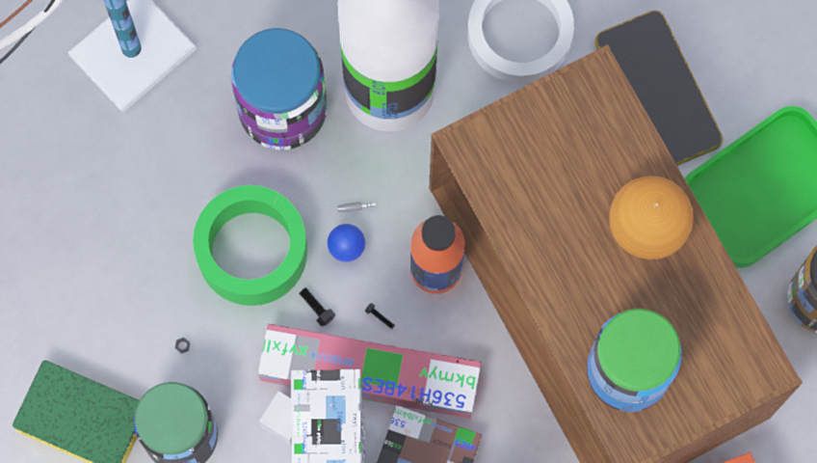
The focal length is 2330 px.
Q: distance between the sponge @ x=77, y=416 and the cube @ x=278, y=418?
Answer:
0.18 meters.
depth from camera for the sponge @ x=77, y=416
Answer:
2.14 meters.
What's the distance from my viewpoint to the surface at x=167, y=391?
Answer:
2.07 meters.
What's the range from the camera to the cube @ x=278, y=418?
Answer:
2.14 meters.
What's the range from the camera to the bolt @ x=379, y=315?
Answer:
2.19 meters.
